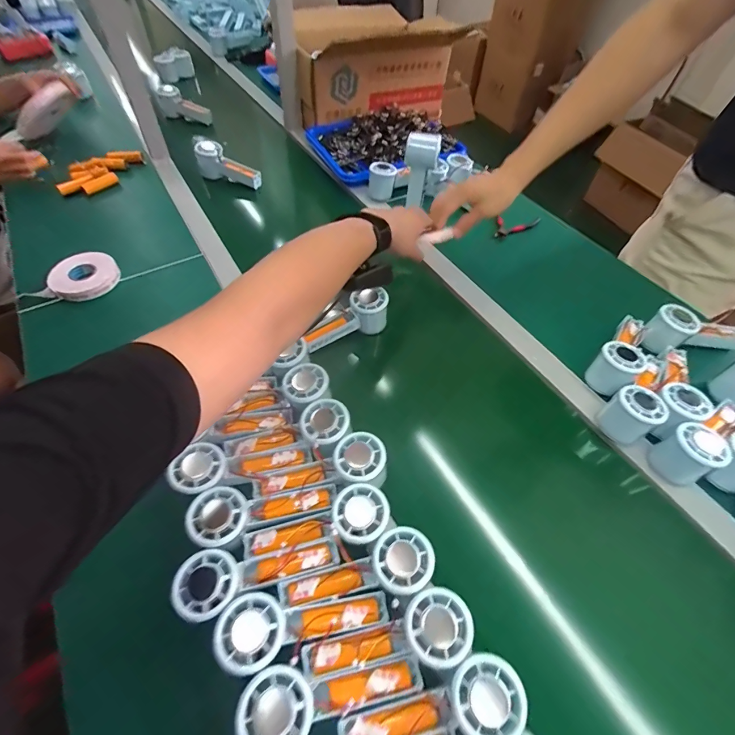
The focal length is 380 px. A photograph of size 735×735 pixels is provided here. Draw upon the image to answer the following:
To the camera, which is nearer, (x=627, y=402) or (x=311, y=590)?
(x=311, y=590)

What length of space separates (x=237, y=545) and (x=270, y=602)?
8.2 centimetres

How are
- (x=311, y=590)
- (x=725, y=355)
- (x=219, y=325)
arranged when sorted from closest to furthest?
(x=219, y=325) → (x=311, y=590) → (x=725, y=355)

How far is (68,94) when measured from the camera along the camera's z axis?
846 millimetres

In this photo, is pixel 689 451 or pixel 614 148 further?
pixel 614 148

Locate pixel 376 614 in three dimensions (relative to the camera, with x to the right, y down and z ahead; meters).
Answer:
(0.009, 0.235, 0.363)

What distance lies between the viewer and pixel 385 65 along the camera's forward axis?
912 mm

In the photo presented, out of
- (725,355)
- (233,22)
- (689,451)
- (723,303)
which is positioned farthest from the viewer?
(233,22)

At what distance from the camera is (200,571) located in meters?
0.354

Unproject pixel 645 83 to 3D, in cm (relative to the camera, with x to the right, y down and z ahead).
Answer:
(38.9, -39.8, 53.5)

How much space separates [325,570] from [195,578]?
0.391ft

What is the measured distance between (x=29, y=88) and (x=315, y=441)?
1039mm

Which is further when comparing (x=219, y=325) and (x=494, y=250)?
(x=494, y=250)

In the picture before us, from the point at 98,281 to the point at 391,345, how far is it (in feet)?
1.717

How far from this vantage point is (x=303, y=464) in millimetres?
442

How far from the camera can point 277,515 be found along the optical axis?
40.5 centimetres

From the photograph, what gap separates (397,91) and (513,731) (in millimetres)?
1199

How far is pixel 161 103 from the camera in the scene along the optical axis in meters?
1.049

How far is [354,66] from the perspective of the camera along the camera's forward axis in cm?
87.6

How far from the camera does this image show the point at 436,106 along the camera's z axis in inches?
42.25

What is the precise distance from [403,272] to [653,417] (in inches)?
18.08

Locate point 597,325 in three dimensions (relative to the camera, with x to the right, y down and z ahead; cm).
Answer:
(46.9, -8.6, 77.9)

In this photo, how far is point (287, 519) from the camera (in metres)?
0.404
